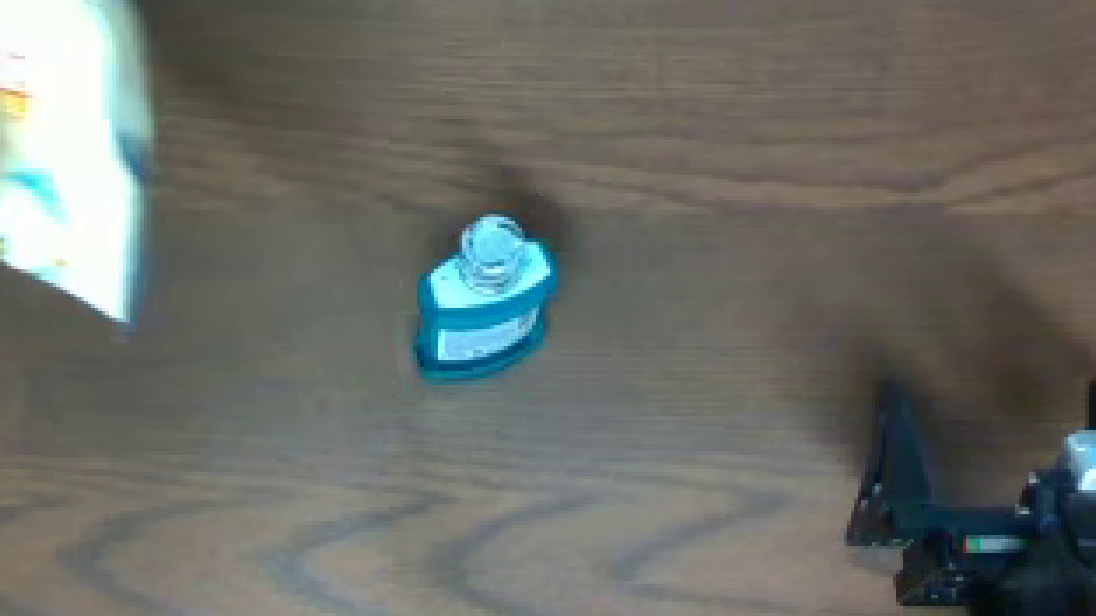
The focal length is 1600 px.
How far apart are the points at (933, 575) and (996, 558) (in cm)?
2.8
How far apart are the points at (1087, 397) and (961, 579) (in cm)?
12.6
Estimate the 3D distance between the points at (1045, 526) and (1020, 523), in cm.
1.1
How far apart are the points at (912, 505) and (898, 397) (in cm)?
6.5
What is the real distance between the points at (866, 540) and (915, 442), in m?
0.050
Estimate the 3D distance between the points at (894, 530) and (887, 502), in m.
0.016
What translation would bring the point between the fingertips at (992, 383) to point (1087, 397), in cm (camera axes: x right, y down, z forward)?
4.7, 0.7, 0.4
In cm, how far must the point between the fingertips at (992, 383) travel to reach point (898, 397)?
5.4
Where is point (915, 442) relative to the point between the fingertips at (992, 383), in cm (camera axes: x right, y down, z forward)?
-5.0, 2.5, -3.9
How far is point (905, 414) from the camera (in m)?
0.738
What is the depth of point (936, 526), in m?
0.705
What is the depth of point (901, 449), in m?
0.722
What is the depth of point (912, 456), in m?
0.719
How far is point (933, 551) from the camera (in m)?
0.703
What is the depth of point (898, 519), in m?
0.699
